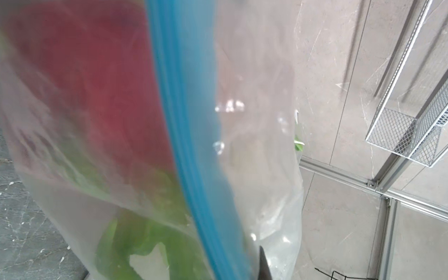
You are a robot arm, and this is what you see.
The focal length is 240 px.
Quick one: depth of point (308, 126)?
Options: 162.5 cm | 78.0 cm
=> 78.0 cm
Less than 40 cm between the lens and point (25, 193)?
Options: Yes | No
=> Yes
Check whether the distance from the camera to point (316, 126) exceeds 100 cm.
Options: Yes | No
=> No
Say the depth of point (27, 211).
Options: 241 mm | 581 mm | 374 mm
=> 241 mm
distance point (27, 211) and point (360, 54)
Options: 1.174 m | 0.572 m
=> 0.572 m
